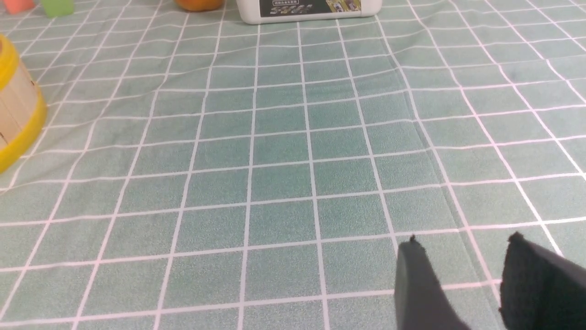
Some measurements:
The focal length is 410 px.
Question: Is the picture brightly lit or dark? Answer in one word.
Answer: Bright

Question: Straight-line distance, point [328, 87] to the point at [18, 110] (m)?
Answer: 0.270

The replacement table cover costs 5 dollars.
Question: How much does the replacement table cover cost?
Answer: 5 dollars

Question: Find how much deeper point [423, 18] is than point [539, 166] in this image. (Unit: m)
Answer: 0.191

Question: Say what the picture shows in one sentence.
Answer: A robot gripper's dark fingers reach in over a green surface with a grid of pale lines, with a few objects partly visible along the top and left edges.

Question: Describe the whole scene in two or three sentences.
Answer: A green surface crossed by pale lines fills most of the view, and its middle is empty. A white-edged item with a printed label, an orange object and small red and green items are cut off along the top, and a yellow and tan rounded object is at the left edge. Two dark gripper fingers show at the lower right.

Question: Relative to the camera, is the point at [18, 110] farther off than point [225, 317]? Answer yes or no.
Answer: yes

